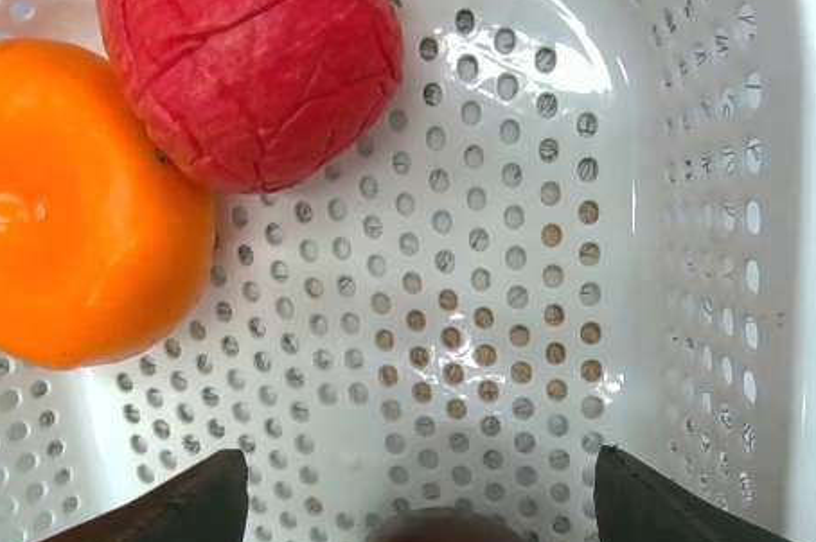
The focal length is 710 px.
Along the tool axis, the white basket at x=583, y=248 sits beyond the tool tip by 0.082 meters.
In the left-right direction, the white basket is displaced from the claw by 0.047 meters to the right.
